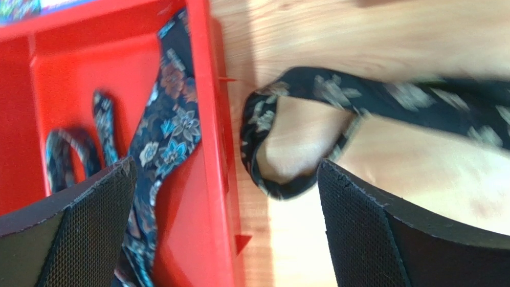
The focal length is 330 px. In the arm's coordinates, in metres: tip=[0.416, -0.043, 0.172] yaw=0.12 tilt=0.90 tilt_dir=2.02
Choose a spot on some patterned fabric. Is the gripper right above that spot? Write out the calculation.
Patterned fabric: pixel (494, 111)
Spot straight below the gripper: (295, 137)
Gap right in the picture ≈ 0.143 m
Gap up in the picture ≈ 0.025 m
Picture right, in the arm's axes = (cos(yaw), sin(yaw)) = (cos(0.12), sin(0.12)) = (0.993, 0.120)
Picture up, in the arm's axes = (-sin(yaw), cos(yaw)) = (-0.120, 0.993)
Move = gap right × picture right + gap up × picture up = 0.143 × (0.993, 0.120) + 0.025 × (-0.120, 0.993) = (0.139, 0.042) m
Goal = tip + move = (0.416, -0.043) + (0.139, 0.042) = (0.555, -0.001) m
Distance to move = √(0.139² + 0.042²) = 0.145 m
Lined up (within 0.02 m)? 0.145 ≥ 0.02, so no
